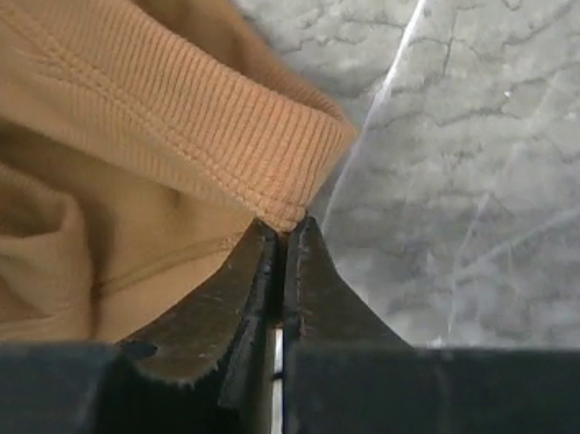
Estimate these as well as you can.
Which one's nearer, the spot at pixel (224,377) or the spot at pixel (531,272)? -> the spot at pixel (224,377)
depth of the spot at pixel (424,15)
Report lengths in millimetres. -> about 145 mm
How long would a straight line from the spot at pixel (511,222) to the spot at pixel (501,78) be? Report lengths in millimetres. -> about 35 mm
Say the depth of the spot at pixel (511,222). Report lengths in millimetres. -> about 155 mm
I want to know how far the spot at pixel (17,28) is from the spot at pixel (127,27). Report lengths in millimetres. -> about 28 mm
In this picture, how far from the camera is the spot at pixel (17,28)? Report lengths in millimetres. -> about 145 mm
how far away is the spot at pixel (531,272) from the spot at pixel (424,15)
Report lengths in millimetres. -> about 67 mm
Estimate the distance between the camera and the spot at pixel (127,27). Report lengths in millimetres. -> about 138 mm
